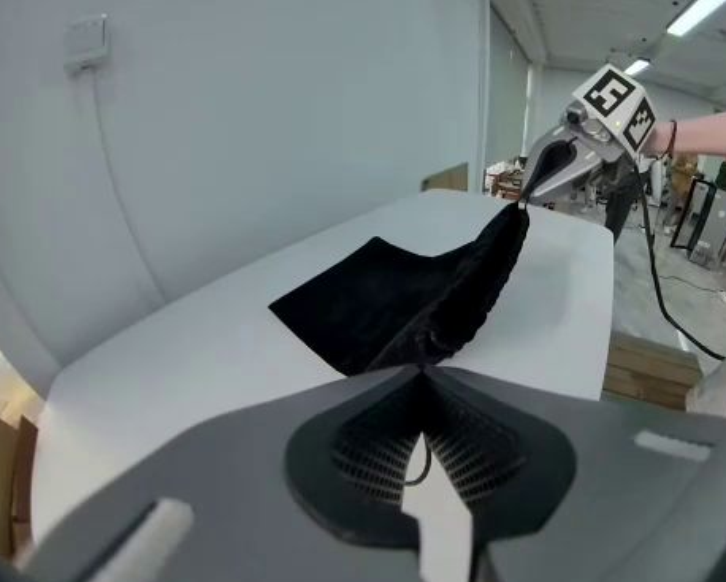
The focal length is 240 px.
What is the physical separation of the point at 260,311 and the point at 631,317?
7.492ft

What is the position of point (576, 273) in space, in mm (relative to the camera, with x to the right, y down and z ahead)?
(372, -16, 317)

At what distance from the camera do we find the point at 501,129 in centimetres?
226.4

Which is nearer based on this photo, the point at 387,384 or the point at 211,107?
the point at 387,384

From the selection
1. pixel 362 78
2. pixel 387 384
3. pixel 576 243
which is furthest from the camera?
pixel 362 78

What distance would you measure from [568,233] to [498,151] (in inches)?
114.47

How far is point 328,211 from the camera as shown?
72.9cm

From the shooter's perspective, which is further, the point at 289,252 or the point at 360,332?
the point at 289,252

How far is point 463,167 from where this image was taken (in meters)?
1.323

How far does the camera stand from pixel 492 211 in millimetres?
560

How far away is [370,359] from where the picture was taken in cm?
28.0

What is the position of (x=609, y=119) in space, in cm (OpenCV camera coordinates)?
(25.7, -17.6, 12.5)

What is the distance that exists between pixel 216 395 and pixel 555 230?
0.705 meters

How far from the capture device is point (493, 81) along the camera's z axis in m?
1.677

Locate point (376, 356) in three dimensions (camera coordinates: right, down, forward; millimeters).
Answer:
(14, 76, 281)

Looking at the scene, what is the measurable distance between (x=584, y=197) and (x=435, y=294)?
0.257 meters

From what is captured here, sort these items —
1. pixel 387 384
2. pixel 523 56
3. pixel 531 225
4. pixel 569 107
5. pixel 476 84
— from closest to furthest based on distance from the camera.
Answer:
pixel 387 384 < pixel 569 107 < pixel 531 225 < pixel 476 84 < pixel 523 56

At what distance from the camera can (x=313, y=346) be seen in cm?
31.0

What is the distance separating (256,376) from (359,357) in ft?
0.430

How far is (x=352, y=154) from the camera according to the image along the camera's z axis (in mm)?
703

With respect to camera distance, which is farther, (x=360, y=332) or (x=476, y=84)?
(x=476, y=84)

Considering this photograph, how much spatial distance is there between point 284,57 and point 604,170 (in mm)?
706

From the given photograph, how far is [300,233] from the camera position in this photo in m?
0.688
